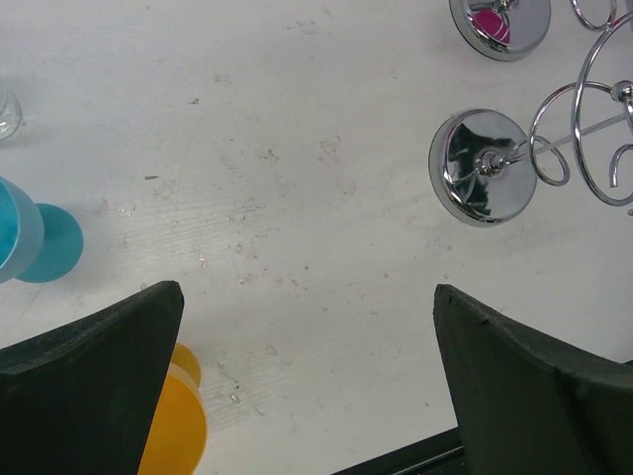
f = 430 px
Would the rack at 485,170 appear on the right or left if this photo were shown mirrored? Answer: left
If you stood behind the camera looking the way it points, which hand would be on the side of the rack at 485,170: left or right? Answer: right
